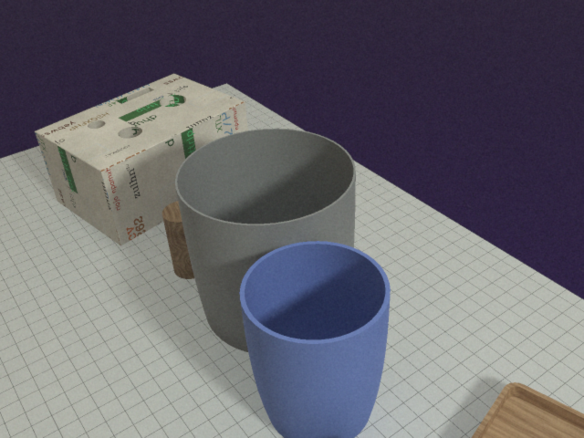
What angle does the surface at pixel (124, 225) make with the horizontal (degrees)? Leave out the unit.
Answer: 90
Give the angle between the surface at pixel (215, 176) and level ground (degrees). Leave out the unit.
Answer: 90
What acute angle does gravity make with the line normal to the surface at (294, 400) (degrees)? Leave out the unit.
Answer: 86
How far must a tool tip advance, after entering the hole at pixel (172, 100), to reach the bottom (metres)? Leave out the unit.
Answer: 0.008
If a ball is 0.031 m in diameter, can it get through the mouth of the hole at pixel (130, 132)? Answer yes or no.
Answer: No
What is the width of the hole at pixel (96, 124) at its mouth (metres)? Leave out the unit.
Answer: 0.014
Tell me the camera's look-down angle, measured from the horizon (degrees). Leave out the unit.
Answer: 36
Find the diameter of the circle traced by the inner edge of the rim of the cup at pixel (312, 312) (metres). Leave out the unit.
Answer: 0.069
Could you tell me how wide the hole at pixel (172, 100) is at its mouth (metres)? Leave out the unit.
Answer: 0.023
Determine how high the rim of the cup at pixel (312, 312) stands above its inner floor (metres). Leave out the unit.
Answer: 0.087
